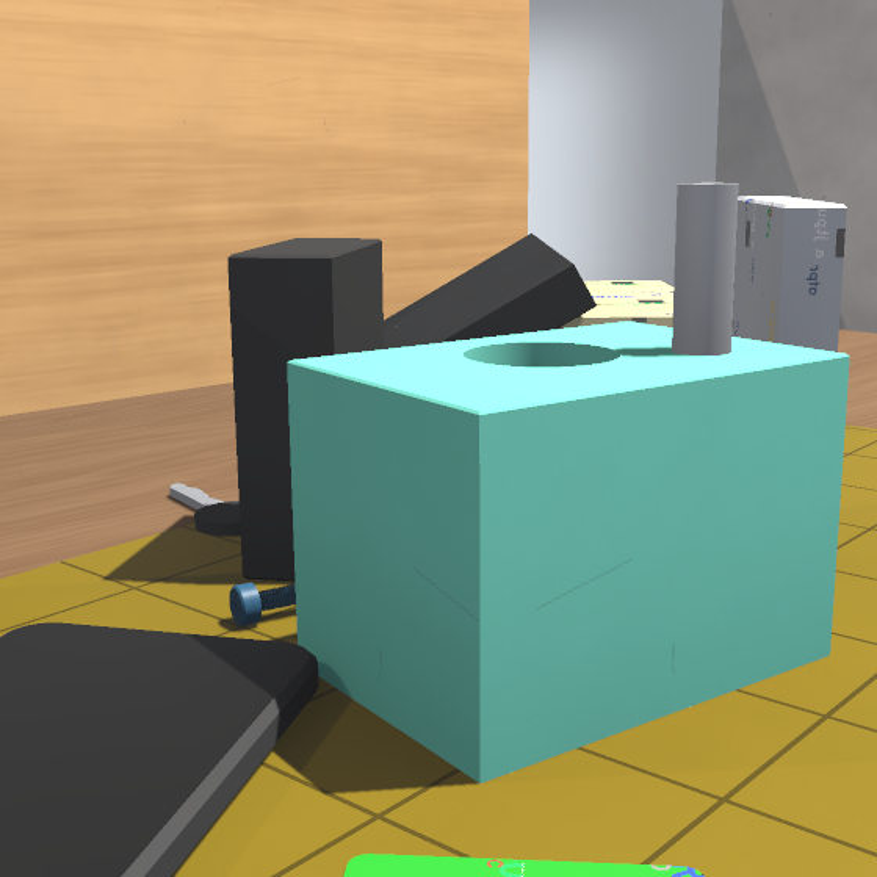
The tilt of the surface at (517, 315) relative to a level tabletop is 90°.
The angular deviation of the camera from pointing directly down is 77°.
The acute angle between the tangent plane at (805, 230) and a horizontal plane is 90°.
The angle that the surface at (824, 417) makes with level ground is 90°.
